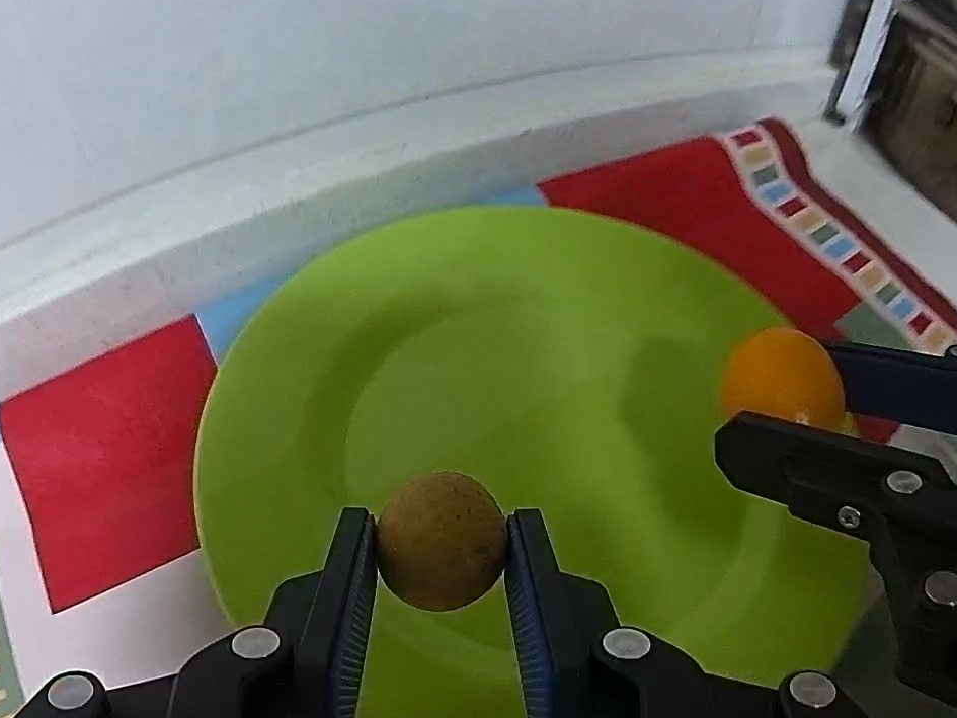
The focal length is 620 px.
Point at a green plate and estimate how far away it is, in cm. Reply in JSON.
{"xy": [498, 340], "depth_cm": 22.2}
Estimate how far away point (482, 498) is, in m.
0.115
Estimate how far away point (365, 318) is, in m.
0.218
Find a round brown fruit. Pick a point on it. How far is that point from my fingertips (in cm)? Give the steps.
Where the fingertips would meet: at (438, 530), depth ≈ 13.1 cm
Round brown fruit: at (440, 555), depth ≈ 10.6 cm
Forward = object depth − fingertip depth = 10.6 − 13.1 = -2.5 cm
Right of the fingertips ≈ 0.0 cm
Down from the fingertips ≈ -0.2 cm
Total distance = √(forward² + right² + down²) = √((-2.5)² + 0.0² + (-0.2)²) = 2.5 cm
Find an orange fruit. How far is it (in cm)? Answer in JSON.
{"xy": [782, 376], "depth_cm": 13.7}
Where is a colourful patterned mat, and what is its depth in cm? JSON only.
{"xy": [113, 452], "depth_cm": 18.8}
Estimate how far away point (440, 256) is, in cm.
23.6
